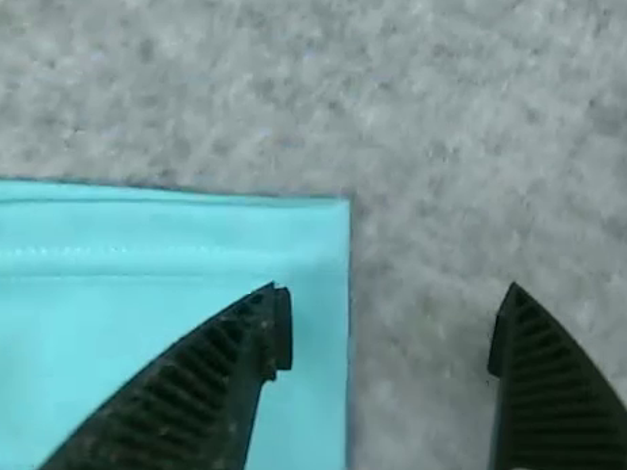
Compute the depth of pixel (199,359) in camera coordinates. 10.5 centimetres
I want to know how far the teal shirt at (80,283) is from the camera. 13.5 centimetres
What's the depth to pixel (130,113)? 13.2 centimetres
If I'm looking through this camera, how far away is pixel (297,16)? 13.0 centimetres
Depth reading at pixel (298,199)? 13.9 centimetres
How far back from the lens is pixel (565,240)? 14.8 centimetres
